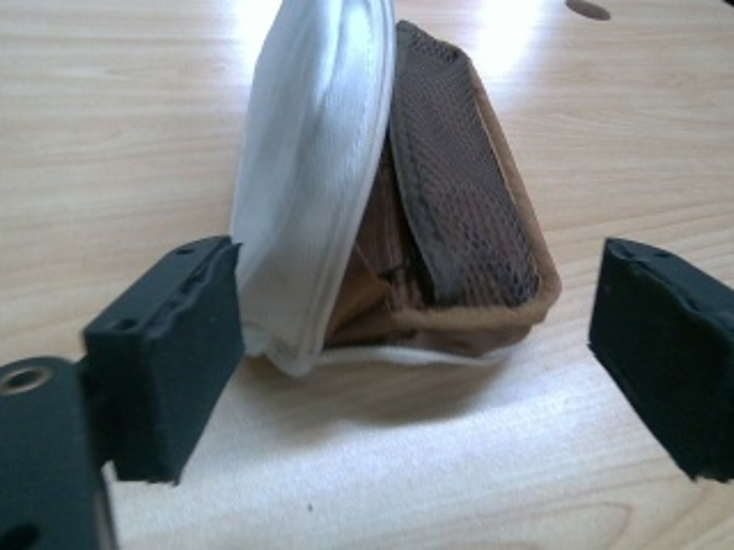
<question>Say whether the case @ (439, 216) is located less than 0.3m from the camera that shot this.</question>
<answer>yes</answer>
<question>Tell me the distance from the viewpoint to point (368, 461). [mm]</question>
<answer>167mm</answer>
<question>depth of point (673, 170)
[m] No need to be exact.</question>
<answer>0.32m</answer>
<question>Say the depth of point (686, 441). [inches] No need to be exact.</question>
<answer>3in</answer>
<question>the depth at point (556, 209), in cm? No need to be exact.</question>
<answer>27cm</answer>
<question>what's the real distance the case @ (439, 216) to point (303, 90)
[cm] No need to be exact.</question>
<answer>7cm</answer>
